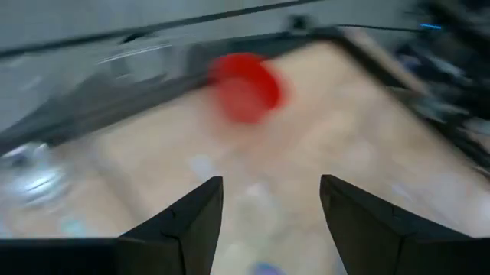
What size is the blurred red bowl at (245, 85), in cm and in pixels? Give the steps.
Actual size ≈ 11.5 cm
Edges: (229, 54), (262, 119)
Size in the image = √((262 − 229)² + (119 − 54)²) = 73 px
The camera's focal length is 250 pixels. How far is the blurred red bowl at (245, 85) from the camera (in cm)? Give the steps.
Depth = focal length × actual size / size in the image = 250 × 11.5 / 73 = 39.4 cm
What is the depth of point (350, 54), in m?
0.643
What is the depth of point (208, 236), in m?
0.082
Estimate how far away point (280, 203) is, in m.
0.325
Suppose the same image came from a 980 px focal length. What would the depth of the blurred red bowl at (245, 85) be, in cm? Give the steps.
Depth = focal length × actual size / size in the image = 980 × 11.5 / 73 = 154.4 cm
